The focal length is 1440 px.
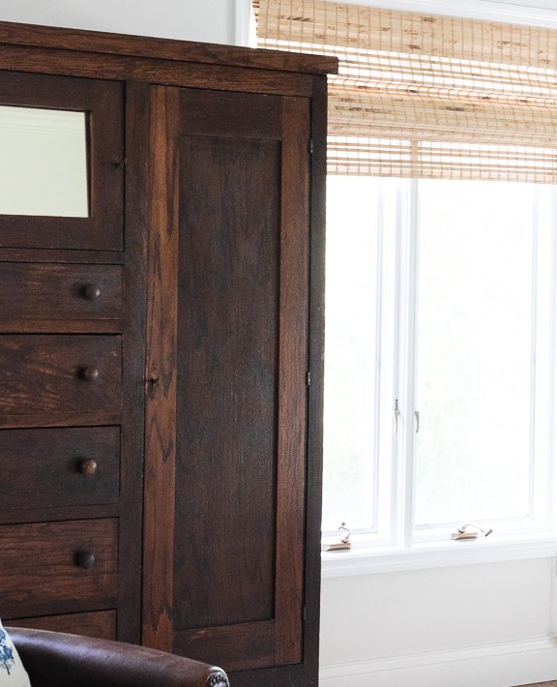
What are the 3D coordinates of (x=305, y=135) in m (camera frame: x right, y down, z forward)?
(0.07, -0.52, 3.67)

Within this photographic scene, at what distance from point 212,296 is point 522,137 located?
5.06 feet

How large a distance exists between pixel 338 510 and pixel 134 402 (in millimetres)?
1203

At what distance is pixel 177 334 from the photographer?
3.46 metres

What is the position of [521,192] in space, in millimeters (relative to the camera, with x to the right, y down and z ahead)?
(790, -490, 4757)

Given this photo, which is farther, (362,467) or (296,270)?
(362,467)

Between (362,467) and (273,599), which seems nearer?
(273,599)

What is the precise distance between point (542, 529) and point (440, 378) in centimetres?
64

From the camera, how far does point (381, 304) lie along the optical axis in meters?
4.44

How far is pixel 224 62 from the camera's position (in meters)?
3.50

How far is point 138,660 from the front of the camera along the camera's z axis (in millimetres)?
2554

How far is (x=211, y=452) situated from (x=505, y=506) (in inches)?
61.0

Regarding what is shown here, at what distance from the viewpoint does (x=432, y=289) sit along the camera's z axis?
4.56 m

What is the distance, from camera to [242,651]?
141 inches

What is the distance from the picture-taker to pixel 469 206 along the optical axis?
463cm

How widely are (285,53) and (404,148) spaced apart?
918 millimetres

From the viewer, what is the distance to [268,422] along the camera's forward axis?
11.8 ft

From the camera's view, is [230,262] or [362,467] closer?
[230,262]

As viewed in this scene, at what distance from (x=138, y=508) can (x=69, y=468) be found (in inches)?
8.2

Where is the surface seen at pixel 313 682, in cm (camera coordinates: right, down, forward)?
(9, 88, 370)

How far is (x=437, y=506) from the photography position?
15.1 ft
